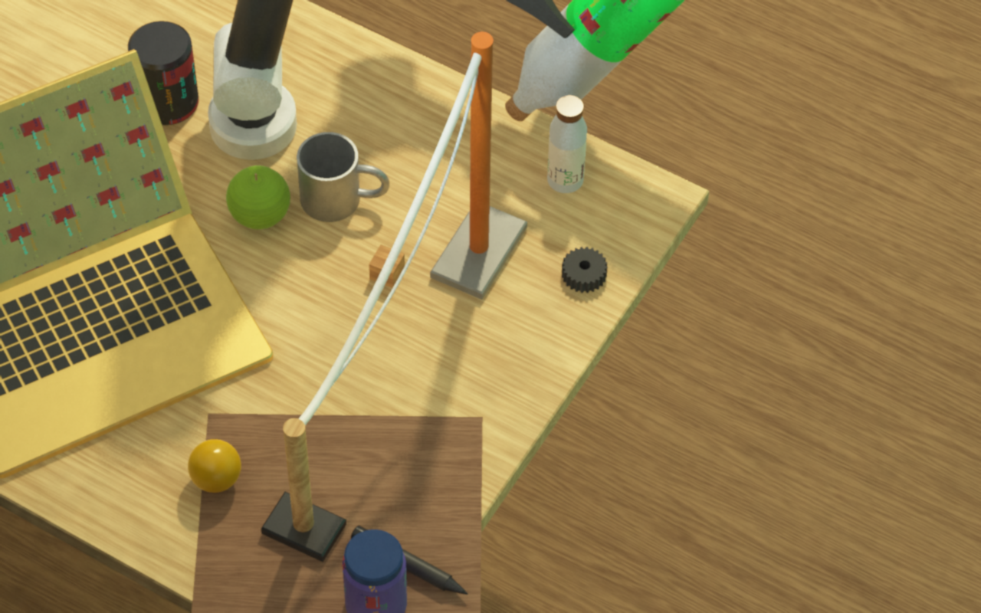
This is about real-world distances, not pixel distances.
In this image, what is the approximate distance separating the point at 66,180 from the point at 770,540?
43.67 inches

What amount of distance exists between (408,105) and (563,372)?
41.7cm

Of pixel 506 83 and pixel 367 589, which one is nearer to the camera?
pixel 367 589

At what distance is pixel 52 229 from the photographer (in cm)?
287.5

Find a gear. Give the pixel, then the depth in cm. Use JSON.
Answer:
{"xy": [584, 270], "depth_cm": 289.1}

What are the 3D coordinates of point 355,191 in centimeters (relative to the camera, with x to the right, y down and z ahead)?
(-15.5, -13.2, 292.9)

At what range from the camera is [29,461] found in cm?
275.0

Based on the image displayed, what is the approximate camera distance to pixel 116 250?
290.6cm

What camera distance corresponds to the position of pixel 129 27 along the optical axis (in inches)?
122.41

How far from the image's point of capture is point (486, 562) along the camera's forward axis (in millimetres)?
3391

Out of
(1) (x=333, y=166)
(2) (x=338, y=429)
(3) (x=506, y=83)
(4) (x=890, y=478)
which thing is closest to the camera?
(2) (x=338, y=429)

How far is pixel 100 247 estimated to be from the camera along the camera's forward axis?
2.905 metres

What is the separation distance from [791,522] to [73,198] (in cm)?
111.3

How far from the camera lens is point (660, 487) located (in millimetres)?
3459

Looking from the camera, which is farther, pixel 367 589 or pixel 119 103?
pixel 119 103

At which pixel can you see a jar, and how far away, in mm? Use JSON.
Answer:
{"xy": [375, 574], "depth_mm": 2566}

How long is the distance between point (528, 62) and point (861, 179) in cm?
98.6

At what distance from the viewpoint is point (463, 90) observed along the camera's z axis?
262.3cm

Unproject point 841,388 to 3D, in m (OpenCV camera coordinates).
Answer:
(0.487, 0.113, 3.553)
